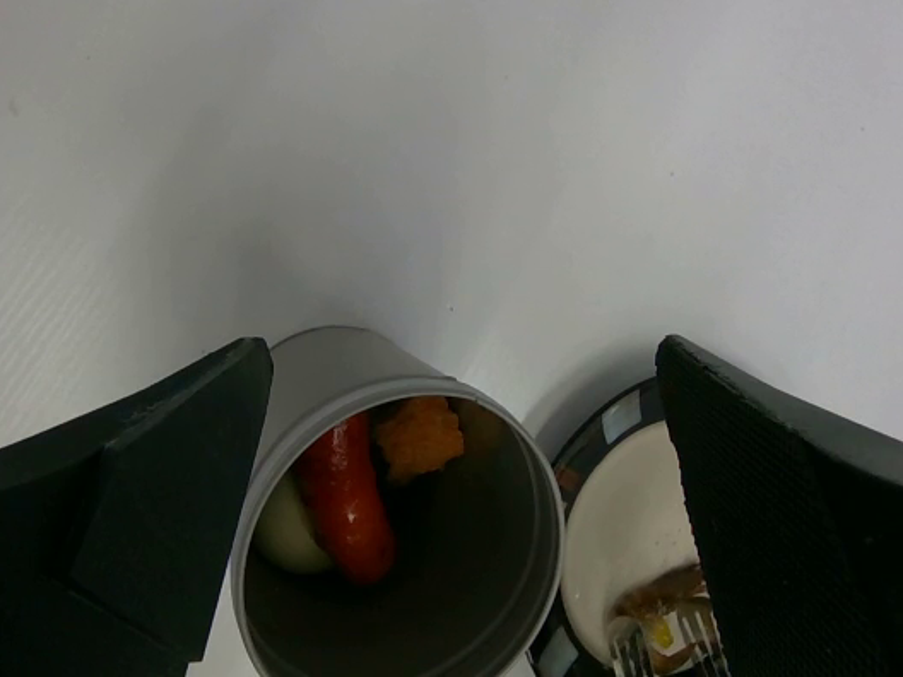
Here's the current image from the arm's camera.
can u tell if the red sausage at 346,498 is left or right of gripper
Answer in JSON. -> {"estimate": "left"}
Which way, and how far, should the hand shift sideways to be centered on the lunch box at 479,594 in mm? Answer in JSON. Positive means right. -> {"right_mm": 9}
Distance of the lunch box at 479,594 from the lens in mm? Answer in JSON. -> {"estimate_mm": 245}
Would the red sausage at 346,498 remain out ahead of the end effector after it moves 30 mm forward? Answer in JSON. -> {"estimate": false}
